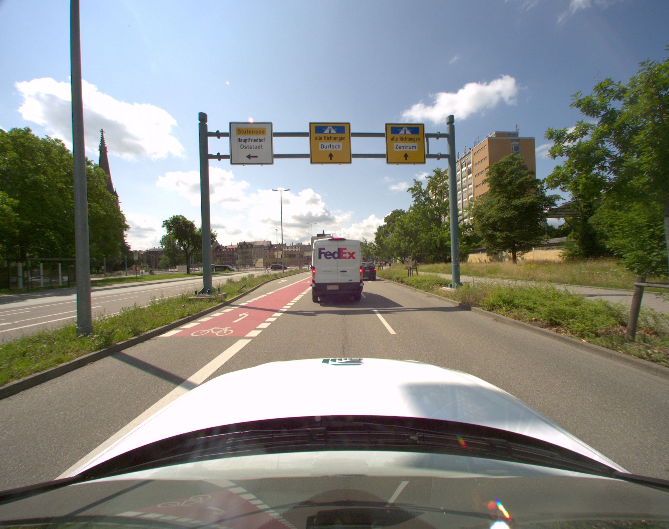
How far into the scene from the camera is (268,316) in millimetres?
7471

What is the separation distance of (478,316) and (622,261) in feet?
37.8

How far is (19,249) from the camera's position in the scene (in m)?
29.5

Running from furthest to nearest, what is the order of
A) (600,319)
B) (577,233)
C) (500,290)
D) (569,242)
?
(569,242), (577,233), (500,290), (600,319)

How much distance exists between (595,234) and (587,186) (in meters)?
25.3

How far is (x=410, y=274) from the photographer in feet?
57.1

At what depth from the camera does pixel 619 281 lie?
405 inches

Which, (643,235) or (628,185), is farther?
(643,235)

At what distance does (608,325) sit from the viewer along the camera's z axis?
16.7 ft

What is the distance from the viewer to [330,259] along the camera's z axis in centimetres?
936

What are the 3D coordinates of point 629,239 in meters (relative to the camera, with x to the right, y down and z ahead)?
(12.77, -1.04, 11.03)

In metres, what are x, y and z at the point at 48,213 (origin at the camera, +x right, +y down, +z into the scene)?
(-31.81, -5.33, 27.40)

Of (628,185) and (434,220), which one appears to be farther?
(434,220)

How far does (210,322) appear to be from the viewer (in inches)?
257

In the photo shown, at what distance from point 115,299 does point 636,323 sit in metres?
21.0

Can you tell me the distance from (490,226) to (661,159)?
22719 mm

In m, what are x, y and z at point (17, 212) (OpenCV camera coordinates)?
(-27.71, -4.29, 21.57)

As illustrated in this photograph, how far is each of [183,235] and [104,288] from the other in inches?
991

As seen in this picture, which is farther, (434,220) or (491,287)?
(434,220)

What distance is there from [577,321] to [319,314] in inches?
237

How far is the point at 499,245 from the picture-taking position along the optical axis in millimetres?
25005

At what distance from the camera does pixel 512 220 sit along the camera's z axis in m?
22.7

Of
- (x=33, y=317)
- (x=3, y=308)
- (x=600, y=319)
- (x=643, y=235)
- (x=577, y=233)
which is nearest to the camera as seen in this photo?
(x=600, y=319)
